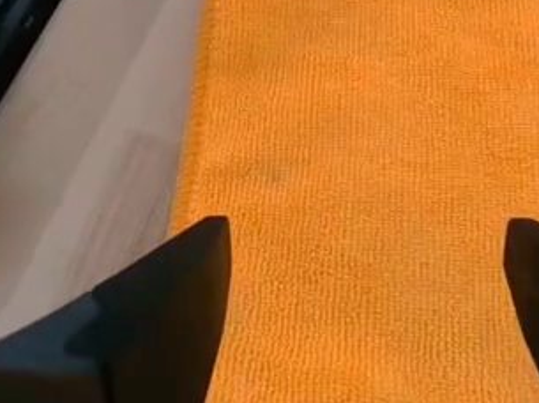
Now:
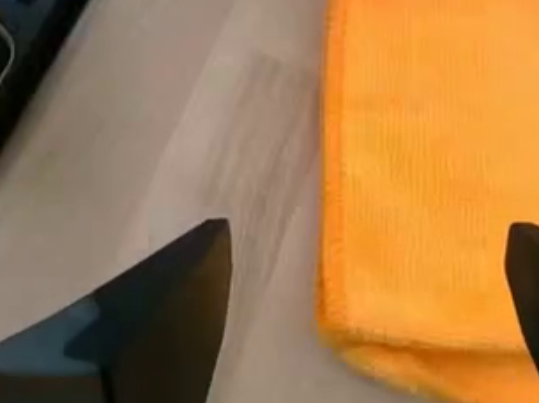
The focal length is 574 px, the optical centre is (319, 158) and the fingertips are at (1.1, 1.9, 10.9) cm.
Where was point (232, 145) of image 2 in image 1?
[105, 218]
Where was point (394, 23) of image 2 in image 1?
[256, 92]
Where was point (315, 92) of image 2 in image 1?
[177, 165]
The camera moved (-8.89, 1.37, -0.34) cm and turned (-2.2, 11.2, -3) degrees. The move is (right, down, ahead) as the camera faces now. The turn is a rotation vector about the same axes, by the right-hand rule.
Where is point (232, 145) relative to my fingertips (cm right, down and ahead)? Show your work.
In image 1: (105, 218)
Lens distortion: small
Corrected for the turn = (105, 218) rotated by (2.2, -11.2, 3) degrees = (-36, 185)
Shift in x = -36 - 232 = -268 px
Pixels from centre = -36 - 319 = -355 px
Depth = (focal length * move right - pixels from centre * move ahead) / shift = (574 * (-8.89) - (-355) * (-0.34)) / (-268) = (-5102.86 - 120.7) / (-268) = -5223.56 / (-268) = 19.5 cm
Right of the camera = (x - centre x) * depth / focal length = (232 - 319) * 19.5 / 574 = -3.0 cm
Down from the camera = (y - centre y) * depth / focal length = (145 - 158) * 19.5 / 574 = -0.4 cm
Offset = (right, down, depth) - fingertips = (-3.0, -0.4, 19.5) - (1.1, 1.9, 10.9) = (-4.1, -2.3, 8.6) cm
If I closed now, would that point be between the fingertips? no
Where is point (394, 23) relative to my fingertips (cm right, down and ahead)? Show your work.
In image 1: (256, 92)
Lens distortion: small
Corrected for the turn = (256, 92) rotated by (2.2, -11.2, 3) degrees = (142, 60)
Shift in x = 142 - 394 = -252 px
Pixels from centre = 142 - 319 = -177 px
Depth = (focal length * move right - pixels from centre * move ahead) / shift = (574 * (-8.89) - (-177) * (-0.34)) / (-252) = (-5102.86 - 60.18) / (-252) = -5163.04 / (-252) = 20.5 cm
Right of the camera = (x - centre x) * depth / focal length = (394 - 319) * 20.5 / 574 = 2.7 cm
Down from the camera = (y - centre y) * depth / focal length = (23 - 158) * 20.5 / 574 = -4.8 cm
Offset = (right, down, depth) - fingertips = (2.7, -4.8, 20.5) - (1.1, 1.9, 10.9) = (1.6, -6.7, 9.6) cm
If I closed now, would that point be between the fingertips? no
